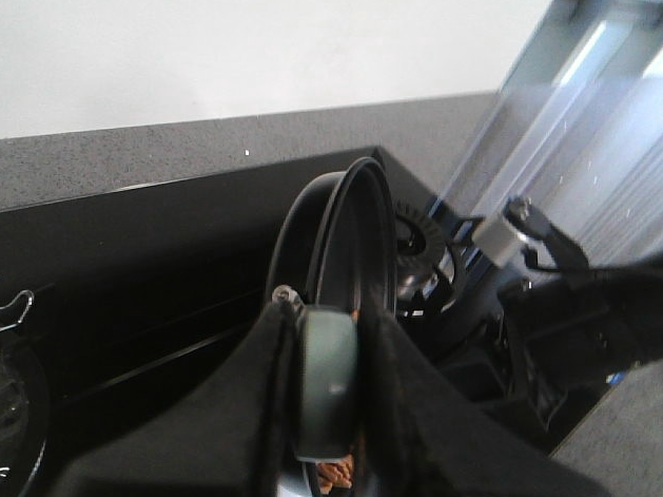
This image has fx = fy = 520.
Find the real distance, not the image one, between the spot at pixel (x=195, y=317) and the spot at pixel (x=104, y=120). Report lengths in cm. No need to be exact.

Approximately 26 cm.

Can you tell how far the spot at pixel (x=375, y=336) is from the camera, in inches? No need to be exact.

Approximately 4 in.

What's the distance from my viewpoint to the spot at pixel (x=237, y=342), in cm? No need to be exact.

Approximately 41 cm.

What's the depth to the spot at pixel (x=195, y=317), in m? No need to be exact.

Approximately 0.42 m.

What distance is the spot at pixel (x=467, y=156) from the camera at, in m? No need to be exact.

Approximately 0.80 m.

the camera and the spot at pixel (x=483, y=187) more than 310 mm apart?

Yes.

